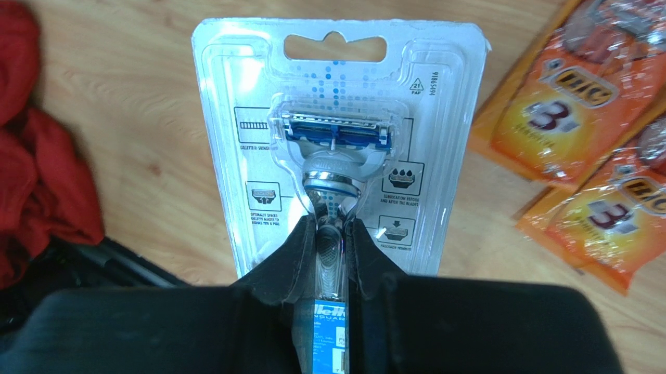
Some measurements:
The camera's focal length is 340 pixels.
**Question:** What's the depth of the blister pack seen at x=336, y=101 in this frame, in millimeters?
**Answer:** ~127 mm

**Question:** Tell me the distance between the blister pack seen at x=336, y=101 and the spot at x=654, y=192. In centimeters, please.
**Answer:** ~19.9 cm

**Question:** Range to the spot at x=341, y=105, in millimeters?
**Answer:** ~127 mm

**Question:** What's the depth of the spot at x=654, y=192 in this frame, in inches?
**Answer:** ~7.5 in

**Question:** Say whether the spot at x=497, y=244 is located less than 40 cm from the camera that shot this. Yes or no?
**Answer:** yes

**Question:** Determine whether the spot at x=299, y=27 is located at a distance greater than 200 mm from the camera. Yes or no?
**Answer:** no

